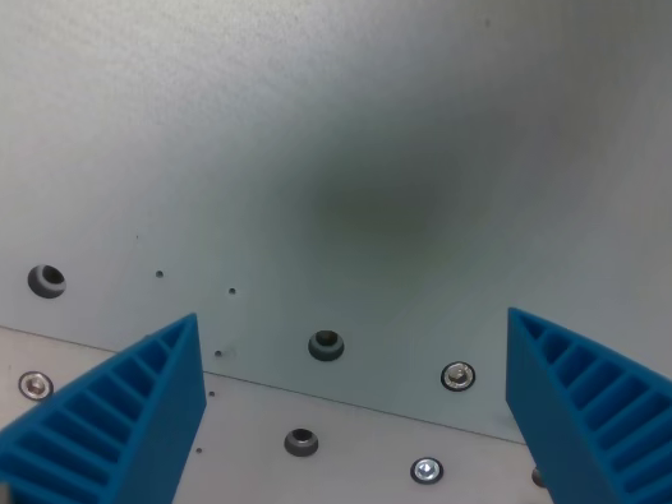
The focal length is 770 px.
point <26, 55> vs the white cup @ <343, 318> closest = White cup not found.
